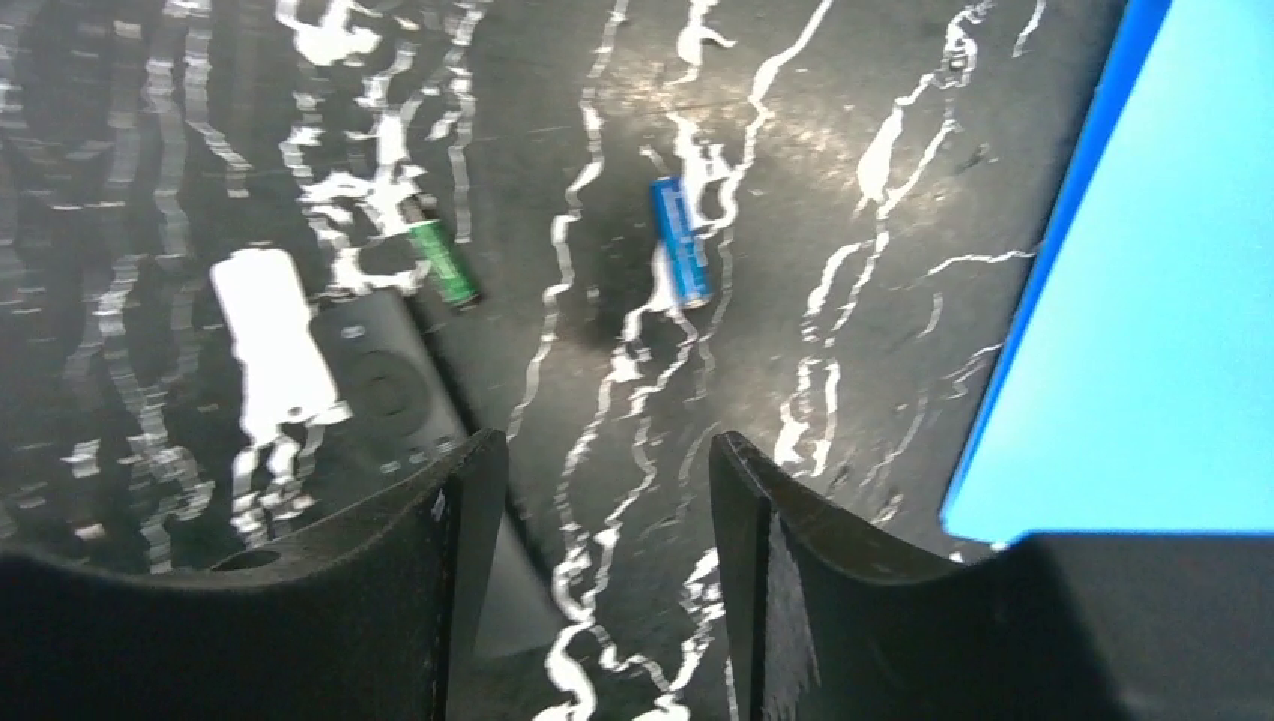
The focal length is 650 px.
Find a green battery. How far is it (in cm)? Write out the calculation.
Location: (427, 233)
Endpoints: (410, 199), (466, 309)
Size in pixels = √((466 − 410)² + (309 − 199)²) = 123 px
True size ≈ 4.2 cm
Distance from the camera = focal length × true size ÷ size in pixels = 650 × 4.2 ÷ 123 = 22.2 cm
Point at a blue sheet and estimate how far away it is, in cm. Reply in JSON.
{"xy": [1121, 442], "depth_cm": 22.3}
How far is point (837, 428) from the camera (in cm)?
23.5
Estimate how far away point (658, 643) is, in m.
0.269
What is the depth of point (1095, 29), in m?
0.192
